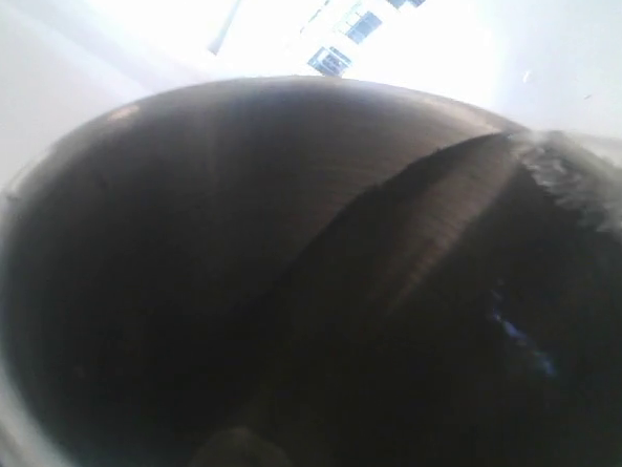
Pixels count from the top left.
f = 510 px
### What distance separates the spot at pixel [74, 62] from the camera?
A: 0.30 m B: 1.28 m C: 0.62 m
C

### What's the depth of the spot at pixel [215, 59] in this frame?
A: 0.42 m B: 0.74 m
B

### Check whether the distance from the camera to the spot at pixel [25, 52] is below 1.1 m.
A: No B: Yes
B

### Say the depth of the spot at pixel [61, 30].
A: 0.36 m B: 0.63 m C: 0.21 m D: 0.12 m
B

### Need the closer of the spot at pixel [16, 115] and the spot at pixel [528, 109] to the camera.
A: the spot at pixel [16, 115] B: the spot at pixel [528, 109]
B

